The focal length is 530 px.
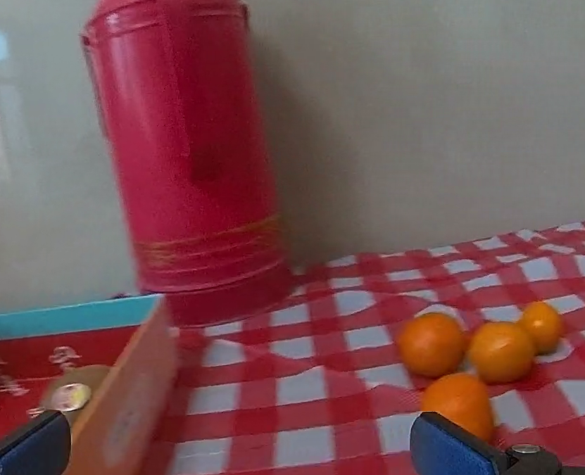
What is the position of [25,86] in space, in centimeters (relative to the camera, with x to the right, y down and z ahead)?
(-31.0, -18.8, 55.0)

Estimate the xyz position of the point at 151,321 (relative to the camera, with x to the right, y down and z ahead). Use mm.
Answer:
(-88, 51, 315)

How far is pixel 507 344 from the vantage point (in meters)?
0.273

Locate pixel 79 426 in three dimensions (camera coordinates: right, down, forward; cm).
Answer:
(-8.7, 7.7, 19.4)

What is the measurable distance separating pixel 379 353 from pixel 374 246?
10.05 inches

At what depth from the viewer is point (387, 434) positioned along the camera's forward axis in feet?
0.844

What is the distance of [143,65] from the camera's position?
1.304 ft

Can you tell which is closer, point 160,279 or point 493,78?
point 160,279

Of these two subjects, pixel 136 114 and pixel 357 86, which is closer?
pixel 136 114

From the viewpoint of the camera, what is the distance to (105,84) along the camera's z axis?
0.424 m

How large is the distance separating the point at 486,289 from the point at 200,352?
235 millimetres

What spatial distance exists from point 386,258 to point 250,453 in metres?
0.317

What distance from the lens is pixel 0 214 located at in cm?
58.0

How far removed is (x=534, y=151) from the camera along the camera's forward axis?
570mm

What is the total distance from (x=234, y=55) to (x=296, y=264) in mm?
252

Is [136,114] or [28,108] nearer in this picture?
[136,114]

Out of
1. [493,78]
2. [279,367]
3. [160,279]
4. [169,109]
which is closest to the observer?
[279,367]

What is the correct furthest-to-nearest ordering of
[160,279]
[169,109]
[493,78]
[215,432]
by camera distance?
1. [493,78]
2. [160,279]
3. [169,109]
4. [215,432]

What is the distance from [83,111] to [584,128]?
59.4 cm

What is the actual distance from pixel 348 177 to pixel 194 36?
25.5 cm

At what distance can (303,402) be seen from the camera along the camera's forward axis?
301 millimetres

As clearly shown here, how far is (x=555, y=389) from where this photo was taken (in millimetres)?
262

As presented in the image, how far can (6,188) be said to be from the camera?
1.883 feet
